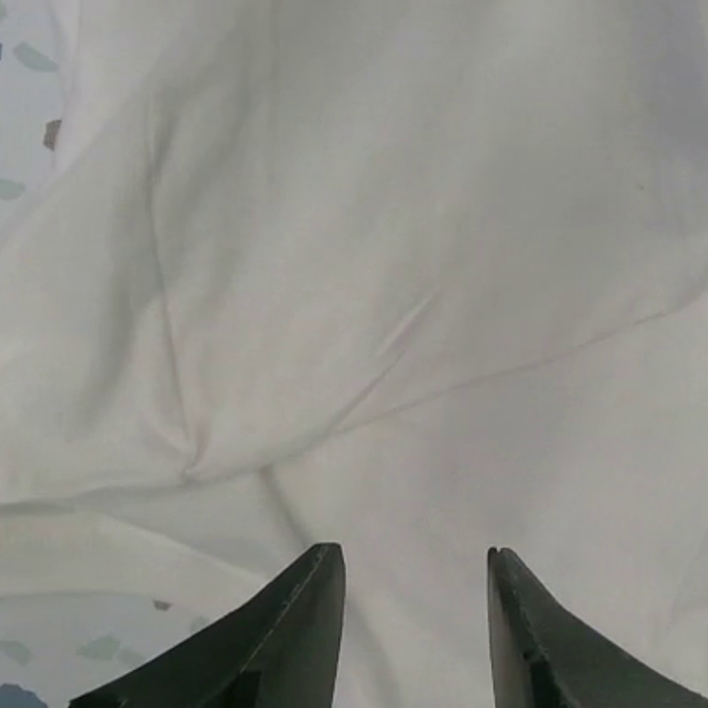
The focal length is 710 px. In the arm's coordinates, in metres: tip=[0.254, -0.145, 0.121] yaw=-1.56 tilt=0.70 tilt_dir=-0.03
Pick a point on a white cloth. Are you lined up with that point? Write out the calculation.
White cloth: at (370, 273)
Spot straight below the gripper: (414, 464)
Offset right in the image ≈ -0.016 m
Offset up in the image ≈ 0.068 m
Image right, in the arm's axes = (cos(yaw), sin(yaw)) = (cos(-1.56), sin(-1.56)) = (0.011, -1.000)
Image up, in the arm's axes = (-sin(yaw), cos(yaw)) = (1.000, 0.011)
Move = offset right × image right + offset up × image up = -0.016 × (0.011, -1.000) + 0.068 × (1.000, 0.011) = (0.068, 0.017) m
New position = tip + move = (0.254, -0.145) + (0.068, 0.017) = (0.322, -0.128) m
Length of the move = √(0.068² + 0.017²) = 0.070 m
Lined up (within 0.02 m)? 0.070 ≥ 0.02, so no
